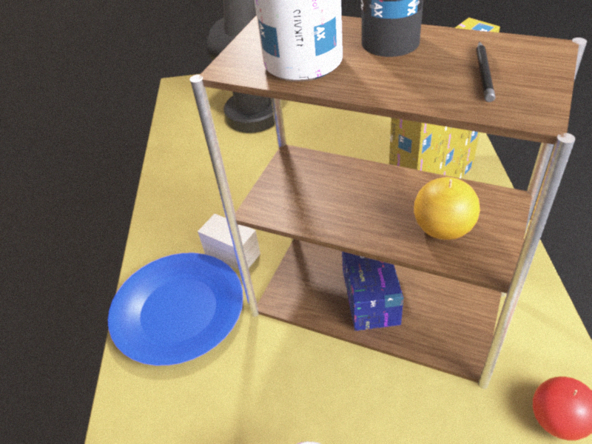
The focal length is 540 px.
Input: Is the box at (372, 292) further back in the scene than the block at (222, 242)? Reply YES or NO.
Output: NO
Input: please estimate depth for the pen at (485, 73)
Output: About 49.2 cm.
Input: From the camera, how far is the surface at (436, 155)?
Output: Approximately 88.0 cm.
Input: Calculate the distance from the box at (372, 292) to the surface at (199, 296).
Output: Around 28.8 cm, point to point.
Input: Let me know the depth of the plate at (175, 308).
Output: Roughly 86.0 cm from the viewpoint.
Input: Is the surface at (76, 412) farther from the camera than the surface at (6, 23)? Reply YES or NO.
Output: NO
Input: I need to know: is the surface at (460, 123) nearer the camera than the surface at (199, 313) is? Reply YES or NO.
Output: YES
